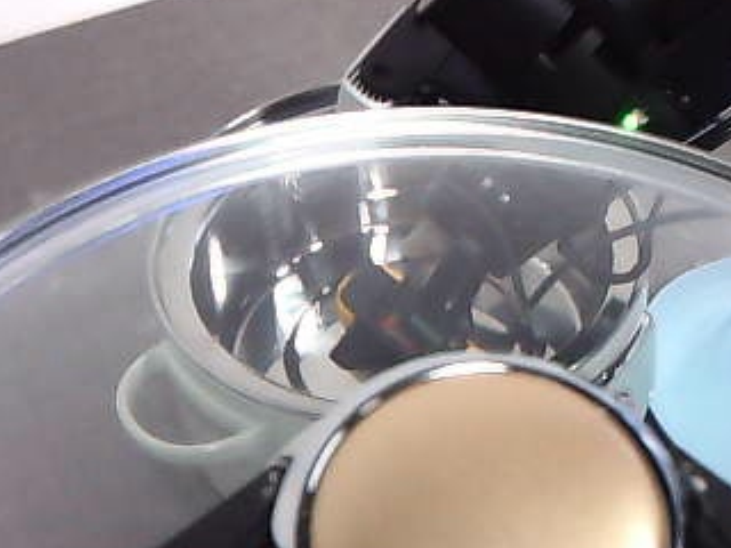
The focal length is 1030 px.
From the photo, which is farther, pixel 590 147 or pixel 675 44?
pixel 675 44

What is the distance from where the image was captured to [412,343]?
0.651ft

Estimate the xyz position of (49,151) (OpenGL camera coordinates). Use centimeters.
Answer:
(-22.6, 8.8, -78.1)

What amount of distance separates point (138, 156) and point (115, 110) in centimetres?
6.3

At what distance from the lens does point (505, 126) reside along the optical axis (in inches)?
7.26

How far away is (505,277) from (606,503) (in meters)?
0.096

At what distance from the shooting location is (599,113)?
0.404 meters

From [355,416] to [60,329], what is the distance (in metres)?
0.093

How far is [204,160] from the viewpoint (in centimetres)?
18.6

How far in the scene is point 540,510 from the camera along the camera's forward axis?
0.099m

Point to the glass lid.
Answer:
(78, 343)

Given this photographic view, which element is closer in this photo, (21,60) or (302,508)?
(302,508)

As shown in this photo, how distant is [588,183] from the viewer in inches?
7.22

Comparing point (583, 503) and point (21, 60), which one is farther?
point (21, 60)

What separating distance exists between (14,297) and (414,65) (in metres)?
0.262

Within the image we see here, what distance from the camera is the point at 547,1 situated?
0.388m

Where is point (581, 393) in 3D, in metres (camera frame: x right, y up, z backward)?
(0.023, -0.013, -0.108)

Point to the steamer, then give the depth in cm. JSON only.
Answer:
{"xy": [400, 300], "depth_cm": 19.5}

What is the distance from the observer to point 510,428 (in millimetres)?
105
